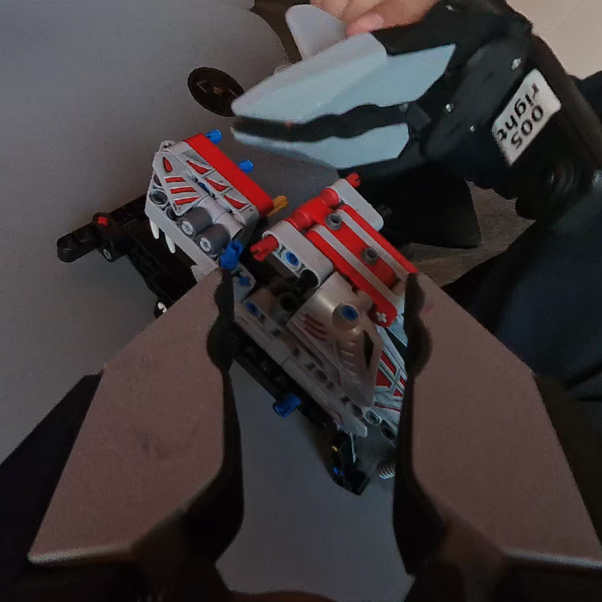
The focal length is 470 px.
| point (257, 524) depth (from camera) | 19.0 centimetres. |
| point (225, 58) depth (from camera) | 29.8 centimetres. |
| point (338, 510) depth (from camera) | 20.7 centimetres. |
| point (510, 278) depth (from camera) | 32.8 centimetres. |
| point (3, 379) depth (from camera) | 17.4 centimetres. |
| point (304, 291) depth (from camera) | 14.5 centimetres. |
